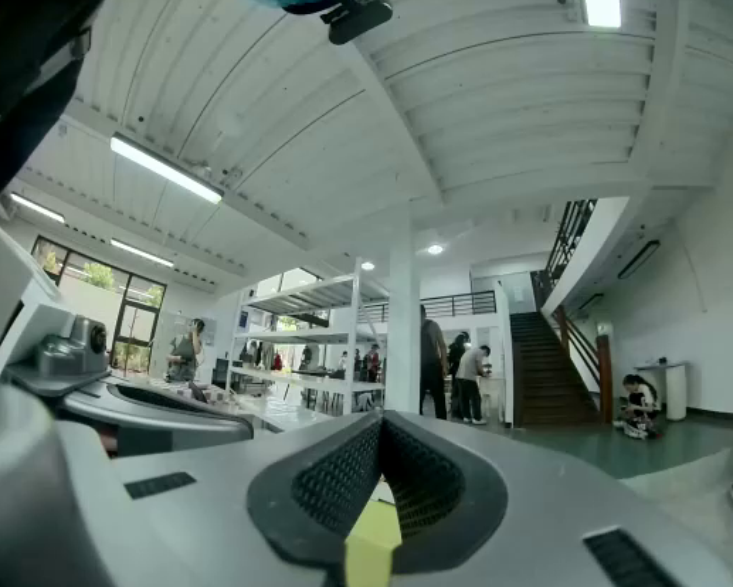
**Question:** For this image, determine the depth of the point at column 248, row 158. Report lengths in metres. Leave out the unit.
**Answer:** 1.78

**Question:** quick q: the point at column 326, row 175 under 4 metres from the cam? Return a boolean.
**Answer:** true

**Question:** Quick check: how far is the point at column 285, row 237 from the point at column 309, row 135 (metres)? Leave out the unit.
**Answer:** 1.49

